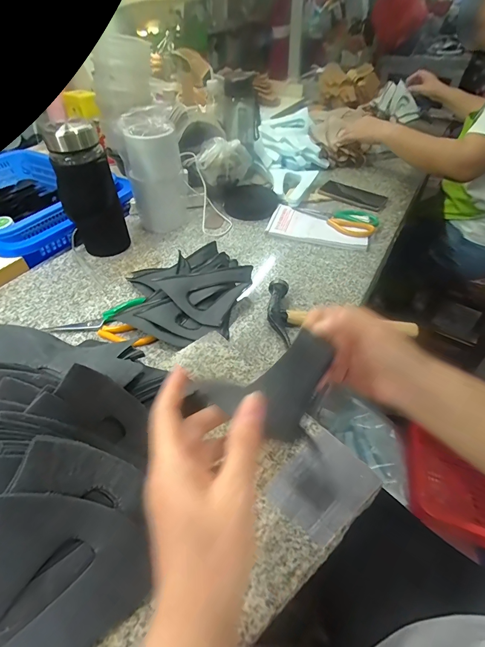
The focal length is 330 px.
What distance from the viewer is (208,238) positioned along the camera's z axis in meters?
0.72

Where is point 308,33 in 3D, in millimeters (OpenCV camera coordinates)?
(257, -1126, 1295)

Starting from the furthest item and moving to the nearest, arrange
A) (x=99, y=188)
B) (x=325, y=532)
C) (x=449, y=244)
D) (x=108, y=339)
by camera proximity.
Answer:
1. (x=449, y=244)
2. (x=99, y=188)
3. (x=108, y=339)
4. (x=325, y=532)

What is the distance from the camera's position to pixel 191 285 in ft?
1.88

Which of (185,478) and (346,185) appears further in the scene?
(346,185)

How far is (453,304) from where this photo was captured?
4.701ft

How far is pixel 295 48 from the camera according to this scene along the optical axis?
1362mm

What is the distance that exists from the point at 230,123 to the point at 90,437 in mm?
914

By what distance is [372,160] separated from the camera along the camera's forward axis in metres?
0.98

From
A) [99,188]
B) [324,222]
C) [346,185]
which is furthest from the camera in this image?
[346,185]

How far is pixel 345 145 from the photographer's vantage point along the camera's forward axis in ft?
3.13

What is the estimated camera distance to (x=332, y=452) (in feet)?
1.18

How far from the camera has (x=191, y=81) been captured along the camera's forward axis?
1.22 metres

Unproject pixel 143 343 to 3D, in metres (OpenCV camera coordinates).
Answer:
(-0.155, 0.032, 0.524)

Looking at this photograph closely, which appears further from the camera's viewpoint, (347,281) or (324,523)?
(347,281)

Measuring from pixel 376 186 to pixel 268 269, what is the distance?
47.4cm

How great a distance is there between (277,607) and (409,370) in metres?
0.23

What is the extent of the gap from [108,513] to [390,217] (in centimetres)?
78.6

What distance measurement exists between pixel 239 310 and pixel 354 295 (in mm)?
211

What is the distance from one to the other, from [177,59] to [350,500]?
144.1 cm

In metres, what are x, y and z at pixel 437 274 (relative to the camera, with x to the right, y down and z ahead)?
(0.651, -0.163, 1.113)

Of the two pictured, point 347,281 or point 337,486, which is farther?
point 347,281

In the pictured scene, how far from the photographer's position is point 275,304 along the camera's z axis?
55.1 cm
